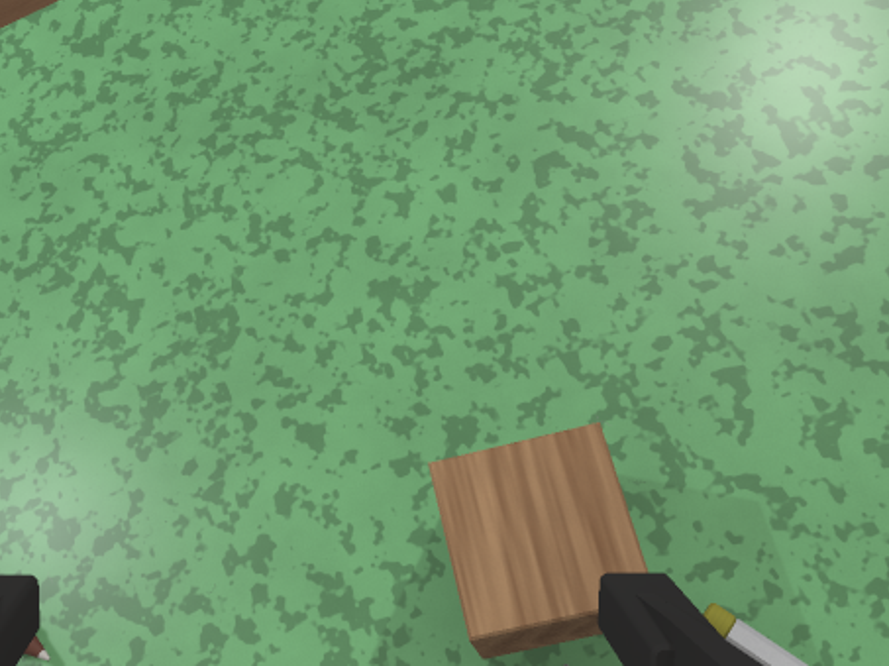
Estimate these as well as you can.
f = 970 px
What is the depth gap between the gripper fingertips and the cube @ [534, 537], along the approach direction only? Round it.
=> 18 cm.
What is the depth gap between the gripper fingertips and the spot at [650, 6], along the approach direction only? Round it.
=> 35 cm.
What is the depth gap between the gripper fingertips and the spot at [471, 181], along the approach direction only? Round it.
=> 33 cm.
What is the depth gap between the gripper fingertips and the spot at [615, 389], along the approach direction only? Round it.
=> 26 cm.
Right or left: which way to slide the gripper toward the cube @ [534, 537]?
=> Right.
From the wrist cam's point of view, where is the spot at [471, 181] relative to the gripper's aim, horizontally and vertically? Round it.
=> 7 cm right, 6 cm up.
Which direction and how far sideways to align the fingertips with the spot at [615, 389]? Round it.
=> 12 cm right.
